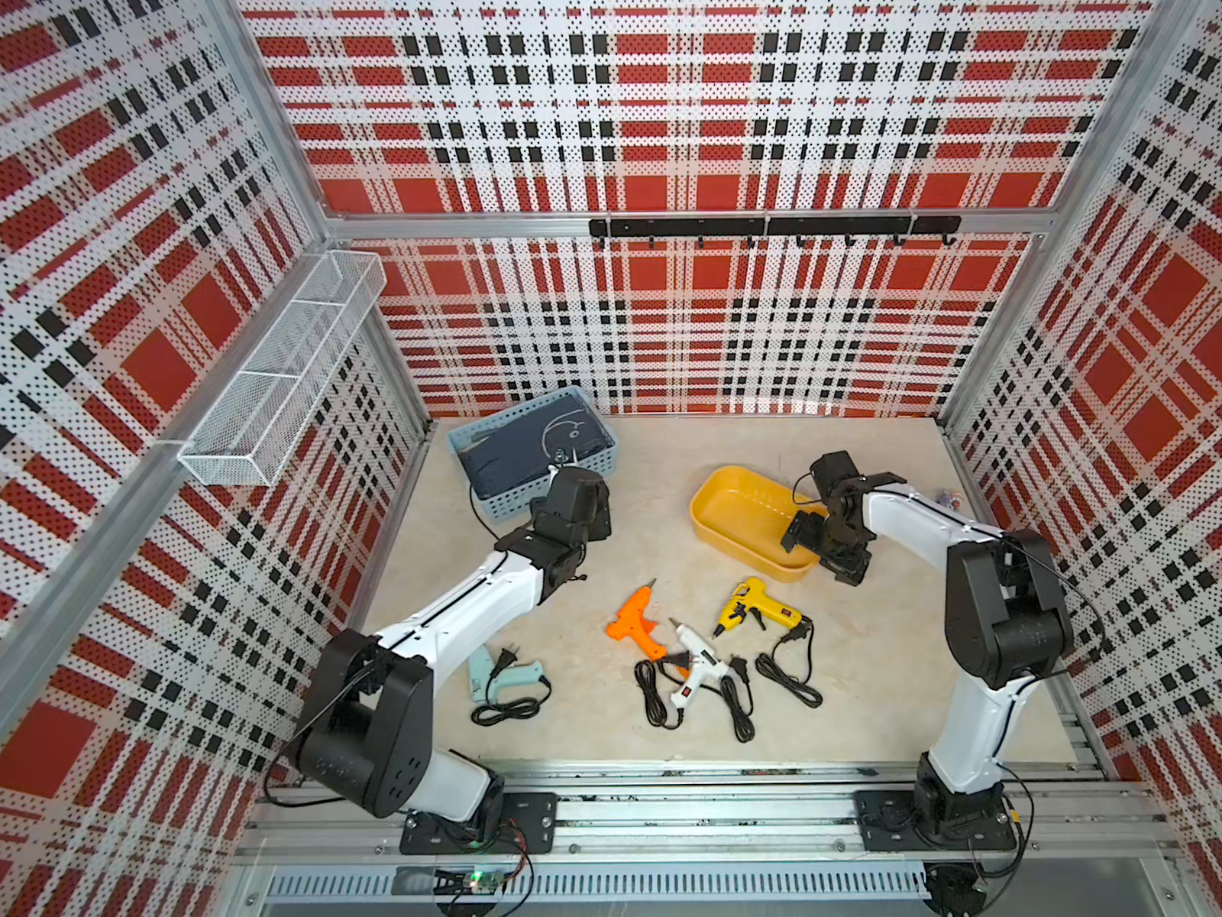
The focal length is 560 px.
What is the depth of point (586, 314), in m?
1.085
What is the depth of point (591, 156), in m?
0.848
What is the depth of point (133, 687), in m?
0.596
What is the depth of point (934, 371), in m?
1.185
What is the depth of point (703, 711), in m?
0.845
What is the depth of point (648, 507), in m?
1.100
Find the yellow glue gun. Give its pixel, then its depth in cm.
(746, 598), 93.7 cm
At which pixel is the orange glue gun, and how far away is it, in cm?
(632, 621), 92.4 cm
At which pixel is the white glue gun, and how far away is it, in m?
(709, 663), 0.874 m
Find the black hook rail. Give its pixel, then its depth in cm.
(699, 228), 89.9 cm
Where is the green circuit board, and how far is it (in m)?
(446, 881), 0.732 m
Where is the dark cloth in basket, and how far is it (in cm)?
(531, 449), 111.6 cm
